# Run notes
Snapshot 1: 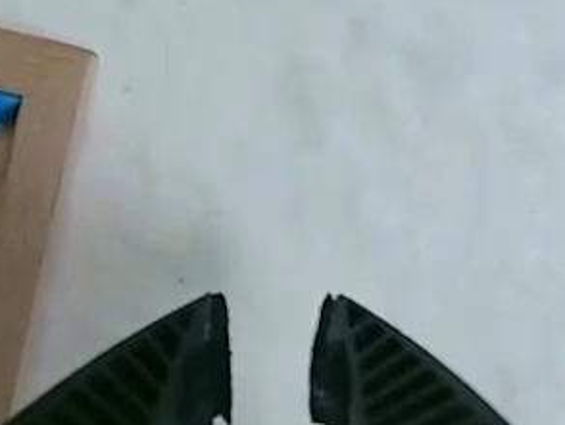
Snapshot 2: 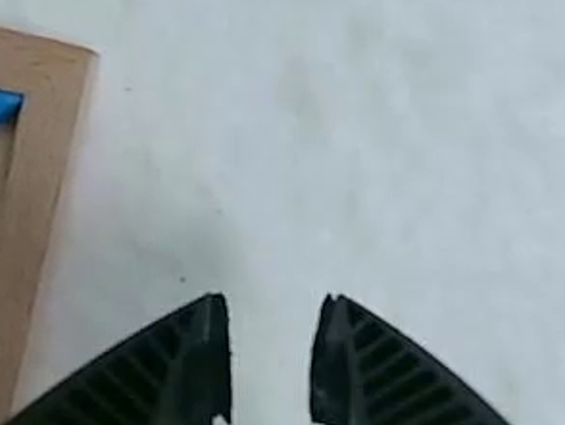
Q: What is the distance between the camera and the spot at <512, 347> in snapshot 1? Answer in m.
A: About 0.152 m.
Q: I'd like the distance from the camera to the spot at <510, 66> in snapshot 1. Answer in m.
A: About 0.150 m.
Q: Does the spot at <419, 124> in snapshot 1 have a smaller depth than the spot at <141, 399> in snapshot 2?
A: No.
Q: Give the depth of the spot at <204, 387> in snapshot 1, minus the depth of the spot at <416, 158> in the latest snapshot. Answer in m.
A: -0.030 m.
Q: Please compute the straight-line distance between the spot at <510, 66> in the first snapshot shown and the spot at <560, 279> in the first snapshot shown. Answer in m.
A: About 0.038 m.
